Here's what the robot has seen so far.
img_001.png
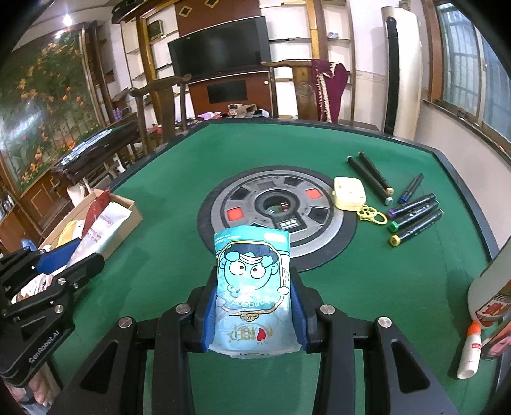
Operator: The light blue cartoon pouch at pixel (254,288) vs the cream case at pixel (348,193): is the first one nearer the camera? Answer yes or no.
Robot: yes
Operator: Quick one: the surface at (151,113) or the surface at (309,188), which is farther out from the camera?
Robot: the surface at (151,113)
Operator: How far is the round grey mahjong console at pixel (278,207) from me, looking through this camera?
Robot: 27.9 centimeters
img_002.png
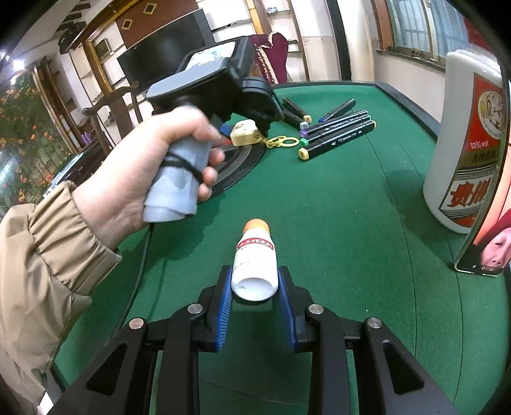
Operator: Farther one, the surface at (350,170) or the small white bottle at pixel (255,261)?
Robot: the surface at (350,170)
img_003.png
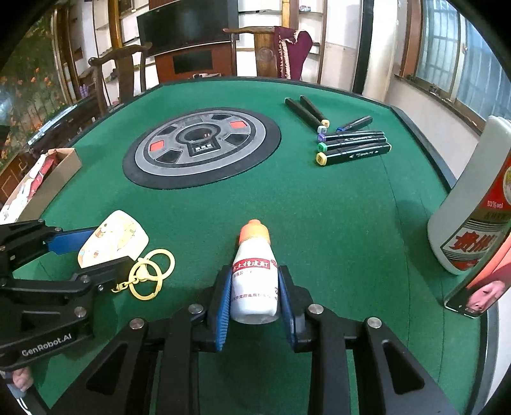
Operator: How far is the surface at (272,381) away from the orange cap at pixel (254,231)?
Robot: 9.8 centimeters
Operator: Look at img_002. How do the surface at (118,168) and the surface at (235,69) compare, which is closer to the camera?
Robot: the surface at (118,168)
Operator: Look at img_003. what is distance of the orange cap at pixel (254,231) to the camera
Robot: 12.9 centimeters
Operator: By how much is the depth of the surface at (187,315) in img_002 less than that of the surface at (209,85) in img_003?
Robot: 39.5 centimeters
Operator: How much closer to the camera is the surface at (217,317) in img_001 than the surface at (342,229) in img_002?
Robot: 6.4 centimeters
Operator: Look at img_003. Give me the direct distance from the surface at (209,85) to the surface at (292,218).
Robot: 52.3 centimeters
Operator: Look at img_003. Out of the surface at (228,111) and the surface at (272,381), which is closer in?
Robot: the surface at (272,381)
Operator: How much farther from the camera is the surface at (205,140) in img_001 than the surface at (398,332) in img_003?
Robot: 46.3 centimeters
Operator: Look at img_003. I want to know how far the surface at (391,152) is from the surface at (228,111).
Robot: 28.7 centimeters
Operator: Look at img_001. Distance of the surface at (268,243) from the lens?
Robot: 10.9 centimeters
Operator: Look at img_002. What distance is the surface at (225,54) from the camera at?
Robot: 14.0 centimeters
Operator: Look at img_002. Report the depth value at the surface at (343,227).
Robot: 14.9 centimeters
